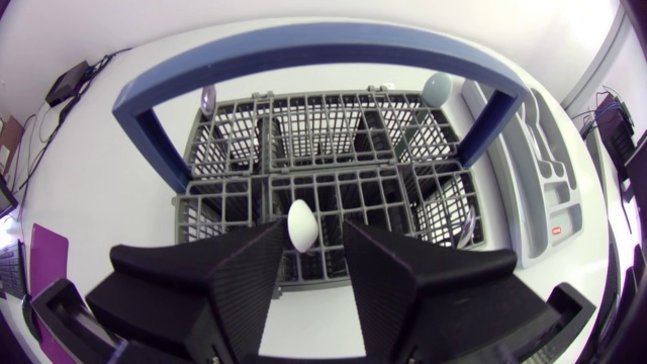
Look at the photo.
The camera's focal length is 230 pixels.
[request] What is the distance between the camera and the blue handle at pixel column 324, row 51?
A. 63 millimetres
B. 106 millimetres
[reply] A
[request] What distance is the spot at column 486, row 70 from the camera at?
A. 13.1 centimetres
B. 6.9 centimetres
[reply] B
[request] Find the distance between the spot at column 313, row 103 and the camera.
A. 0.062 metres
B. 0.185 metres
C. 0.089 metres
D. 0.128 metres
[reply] B
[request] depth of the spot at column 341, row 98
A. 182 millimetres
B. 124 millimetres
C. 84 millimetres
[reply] A
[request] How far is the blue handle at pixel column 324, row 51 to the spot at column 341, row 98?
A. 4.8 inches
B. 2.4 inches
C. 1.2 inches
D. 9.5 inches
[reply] A
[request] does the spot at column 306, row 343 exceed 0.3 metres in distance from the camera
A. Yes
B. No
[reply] B
